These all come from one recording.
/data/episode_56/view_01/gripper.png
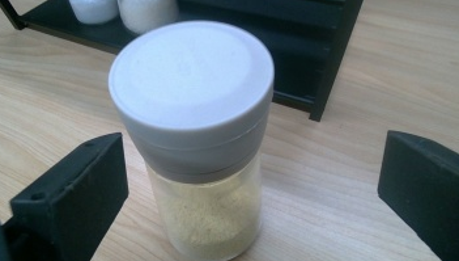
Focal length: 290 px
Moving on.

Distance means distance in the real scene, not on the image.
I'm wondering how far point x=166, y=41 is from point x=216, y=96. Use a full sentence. The real-world distance between point x=216, y=96 and point x=166, y=41 is approximately 3.6 centimetres.
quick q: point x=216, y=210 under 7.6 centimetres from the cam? No.
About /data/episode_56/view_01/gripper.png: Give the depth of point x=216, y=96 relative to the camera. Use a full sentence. Seen from the camera, point x=216, y=96 lies at a depth of 9.4 centimetres.
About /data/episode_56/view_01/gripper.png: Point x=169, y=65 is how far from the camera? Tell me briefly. The camera sees point x=169, y=65 at a depth of 10.3 centimetres.
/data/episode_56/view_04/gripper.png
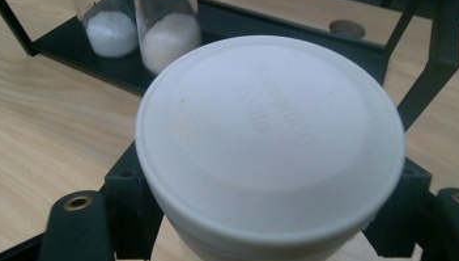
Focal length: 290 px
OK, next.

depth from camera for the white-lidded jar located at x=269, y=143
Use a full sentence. The white-lidded jar located at x=269, y=143 lies at roughly 6.3 centimetres from the camera.
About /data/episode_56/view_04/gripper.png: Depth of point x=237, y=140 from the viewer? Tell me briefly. The depth at point x=237, y=140 is 6.4 centimetres.
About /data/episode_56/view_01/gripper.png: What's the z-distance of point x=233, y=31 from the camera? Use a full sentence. The estimated depth of point x=233, y=31 from the camera is 11.4 centimetres.
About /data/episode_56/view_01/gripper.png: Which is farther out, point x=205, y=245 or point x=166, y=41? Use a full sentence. Given point x=205, y=245 and point x=166, y=41, the farther one from the lens is point x=205, y=245.
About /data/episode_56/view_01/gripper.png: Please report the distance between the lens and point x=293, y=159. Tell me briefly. Point x=293, y=159 has a depth from the camera of 23.0 centimetres.
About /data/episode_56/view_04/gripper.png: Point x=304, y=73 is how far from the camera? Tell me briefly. Along the camera's viewing axis, point x=304, y=73 is 7.6 centimetres out.
